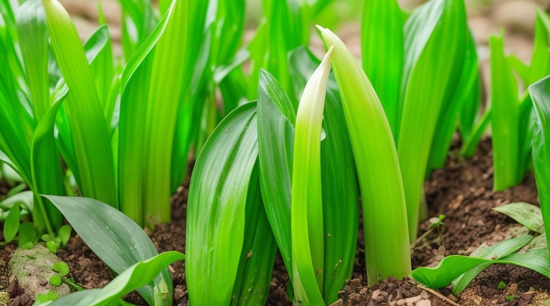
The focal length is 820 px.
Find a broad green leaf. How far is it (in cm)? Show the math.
Pixel: (373, 169)
Edge pixels: (331, 31), (396, 277)
Size in the image = √((396 − 331)² + (277 − 31)²) = 254 px
True size ≈ 17.7 cm
Depth = focal length × true size / size in the image = 820 × 17.7 / 254 = 57.1 cm
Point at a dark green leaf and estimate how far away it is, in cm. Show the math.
Pixel: (524, 215)
Edge pixels: (496, 206), (544, 224)
Size in the image = √((544 − 496)² + (224 − 206)²) = 51 px
True size ≈ 4.1 cm
Depth = focal length × true size / size in the image = 820 × 4.1 / 51 = 65.9 cm
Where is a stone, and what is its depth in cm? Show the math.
Pixel: (35, 270)
Edge pixels: (16, 250), (60, 296)
Size in the image = √((60 − 16)² + (296 − 250)²) = 64 px
True size ≈ 4.7 cm
Depth = focal length × true size / size in the image = 820 × 4.7 / 64 = 60.2 cm
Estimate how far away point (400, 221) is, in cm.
58.3
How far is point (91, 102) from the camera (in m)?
0.615
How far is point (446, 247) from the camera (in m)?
0.666
